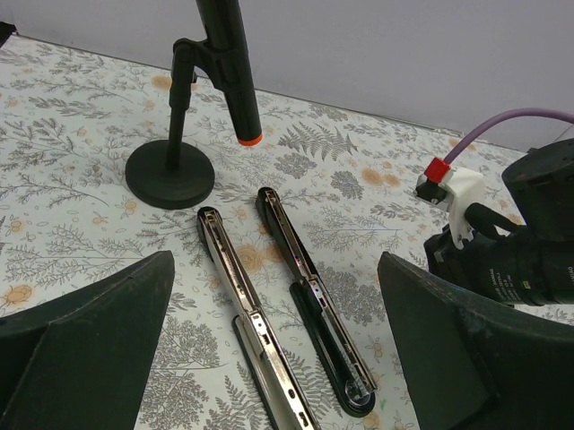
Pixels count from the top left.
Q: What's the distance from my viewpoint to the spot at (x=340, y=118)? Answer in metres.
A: 0.684 m
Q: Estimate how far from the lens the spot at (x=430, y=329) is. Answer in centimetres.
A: 9.9 cm
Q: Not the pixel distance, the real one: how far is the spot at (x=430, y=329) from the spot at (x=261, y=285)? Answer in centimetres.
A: 32.8 cm
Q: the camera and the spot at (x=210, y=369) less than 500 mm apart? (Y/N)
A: Y
